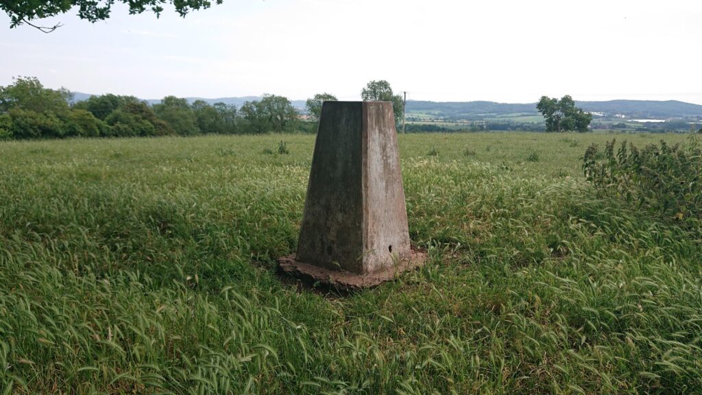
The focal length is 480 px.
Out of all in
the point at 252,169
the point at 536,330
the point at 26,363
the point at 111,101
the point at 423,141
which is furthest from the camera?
the point at 111,101

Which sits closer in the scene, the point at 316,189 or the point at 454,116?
the point at 316,189

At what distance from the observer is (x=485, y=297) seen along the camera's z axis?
4148 millimetres

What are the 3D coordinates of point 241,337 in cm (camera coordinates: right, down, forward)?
(-75, 96, 331)

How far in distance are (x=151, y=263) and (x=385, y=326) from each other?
107 inches

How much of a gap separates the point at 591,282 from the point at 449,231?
190cm

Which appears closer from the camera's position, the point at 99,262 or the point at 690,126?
the point at 99,262

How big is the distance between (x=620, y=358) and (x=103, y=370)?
130 inches

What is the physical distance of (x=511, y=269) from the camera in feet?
15.9

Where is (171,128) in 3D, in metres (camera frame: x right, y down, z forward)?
(-16.61, -6.36, 44.25)

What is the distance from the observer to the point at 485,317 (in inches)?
153

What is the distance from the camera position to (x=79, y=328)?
11.3 ft

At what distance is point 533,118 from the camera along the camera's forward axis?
58.0m

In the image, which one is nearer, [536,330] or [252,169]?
[536,330]

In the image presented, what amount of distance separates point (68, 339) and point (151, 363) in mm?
660

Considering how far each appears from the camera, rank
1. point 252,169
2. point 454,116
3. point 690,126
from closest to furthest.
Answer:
point 690,126 → point 252,169 → point 454,116

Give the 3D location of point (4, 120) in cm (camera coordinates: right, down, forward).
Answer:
(-2049, -456, 2834)

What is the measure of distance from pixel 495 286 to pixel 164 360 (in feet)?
9.09

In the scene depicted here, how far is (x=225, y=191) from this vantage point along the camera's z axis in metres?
7.52

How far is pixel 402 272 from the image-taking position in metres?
4.78

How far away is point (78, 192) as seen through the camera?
24.3 feet

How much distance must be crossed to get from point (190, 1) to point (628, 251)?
25.8 feet

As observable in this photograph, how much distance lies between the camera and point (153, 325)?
11.3ft
